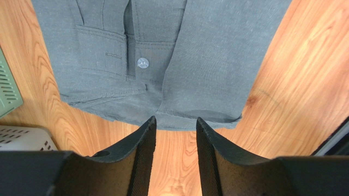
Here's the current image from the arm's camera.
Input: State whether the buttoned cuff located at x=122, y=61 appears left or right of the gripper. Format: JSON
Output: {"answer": "left"}
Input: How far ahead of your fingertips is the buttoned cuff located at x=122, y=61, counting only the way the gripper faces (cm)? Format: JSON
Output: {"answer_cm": 7.5}
